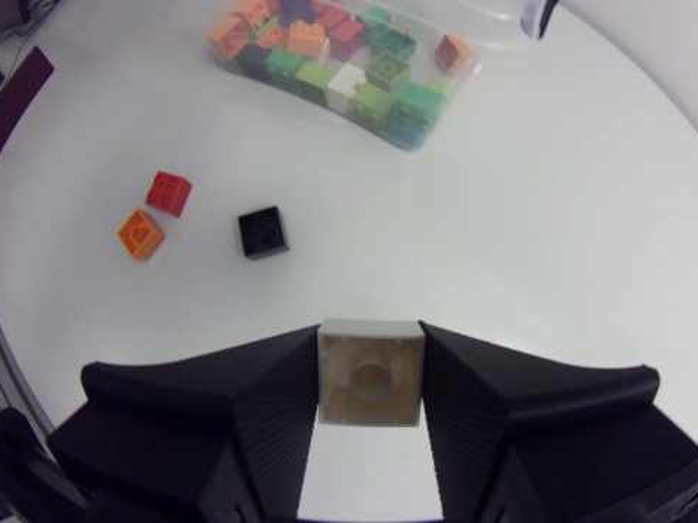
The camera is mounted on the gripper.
**Question:** Give the pixel coordinates of a white brick.
**Answer:** (370, 369)

**Question:** Depth reading at the surface at (618, 256)?
**Answer:** 248 mm

**Question:** Depth estimate for the surface at (374, 208), please.
**Answer:** 260 mm

